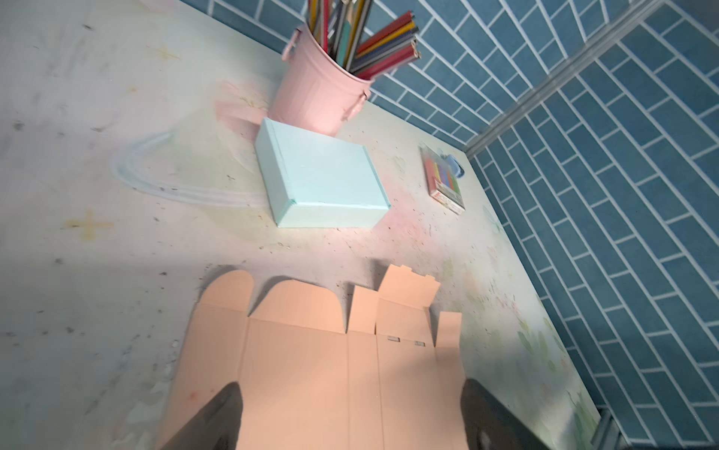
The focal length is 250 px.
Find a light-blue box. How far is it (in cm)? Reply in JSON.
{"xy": [325, 191], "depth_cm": 28.4}
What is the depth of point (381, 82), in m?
0.576
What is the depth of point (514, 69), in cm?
64.5
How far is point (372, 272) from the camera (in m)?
0.334
